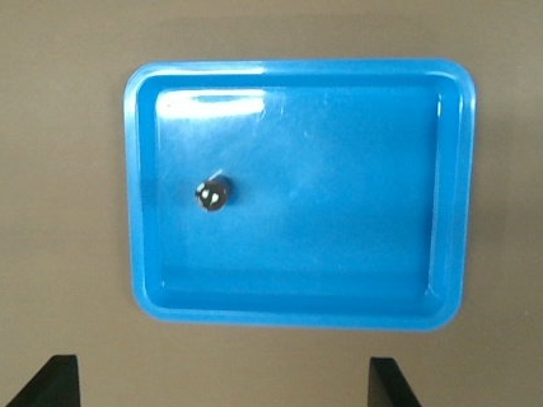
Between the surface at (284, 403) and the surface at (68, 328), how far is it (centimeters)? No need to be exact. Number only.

26

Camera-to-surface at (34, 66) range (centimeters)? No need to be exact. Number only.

50

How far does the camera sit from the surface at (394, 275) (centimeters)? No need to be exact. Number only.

52

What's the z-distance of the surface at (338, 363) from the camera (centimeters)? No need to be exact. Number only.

54

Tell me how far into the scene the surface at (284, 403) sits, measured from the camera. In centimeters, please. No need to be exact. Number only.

55

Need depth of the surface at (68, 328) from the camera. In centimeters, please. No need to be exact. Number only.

55

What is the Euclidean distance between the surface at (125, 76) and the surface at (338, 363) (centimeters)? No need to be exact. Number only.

38

